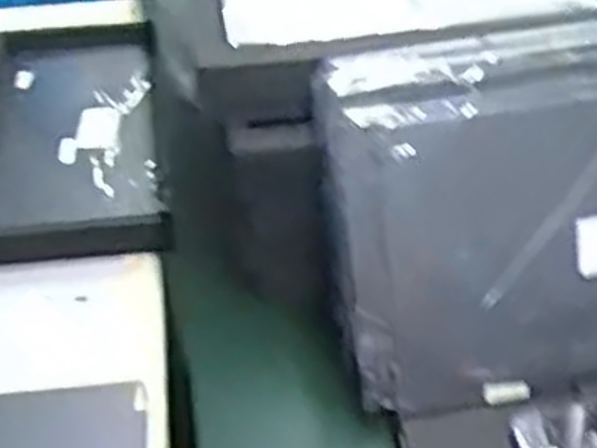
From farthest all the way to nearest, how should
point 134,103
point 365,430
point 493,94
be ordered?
point 134,103
point 365,430
point 493,94

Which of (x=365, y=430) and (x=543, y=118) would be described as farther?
(x=365, y=430)

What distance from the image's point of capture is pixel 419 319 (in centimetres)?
54.8

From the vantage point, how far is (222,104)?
550mm

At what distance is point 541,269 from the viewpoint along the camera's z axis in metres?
0.54

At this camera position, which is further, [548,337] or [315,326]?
[315,326]

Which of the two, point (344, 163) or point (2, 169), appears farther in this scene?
point (2, 169)

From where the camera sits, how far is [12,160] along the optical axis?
0.89m

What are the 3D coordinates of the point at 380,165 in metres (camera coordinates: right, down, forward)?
(0.042, -0.030, 0.513)

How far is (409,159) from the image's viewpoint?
1.687 feet

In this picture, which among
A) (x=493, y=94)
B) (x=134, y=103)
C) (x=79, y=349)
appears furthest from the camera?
(x=134, y=103)

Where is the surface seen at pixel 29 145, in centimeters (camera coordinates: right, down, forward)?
(-23.7, -6.9, 90.9)

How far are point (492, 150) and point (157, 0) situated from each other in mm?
504

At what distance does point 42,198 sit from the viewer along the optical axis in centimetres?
87.7

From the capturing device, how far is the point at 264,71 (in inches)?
21.33

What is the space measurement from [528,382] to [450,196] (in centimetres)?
12.1

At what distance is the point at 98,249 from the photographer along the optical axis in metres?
0.84

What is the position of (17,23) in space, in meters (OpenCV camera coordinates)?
(-0.280, -0.200, 1.035)

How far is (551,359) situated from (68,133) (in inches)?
20.51

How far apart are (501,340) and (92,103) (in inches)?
21.46

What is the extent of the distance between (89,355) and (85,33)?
362 mm

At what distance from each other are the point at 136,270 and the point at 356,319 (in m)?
0.33

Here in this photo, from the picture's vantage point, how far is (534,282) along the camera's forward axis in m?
0.54
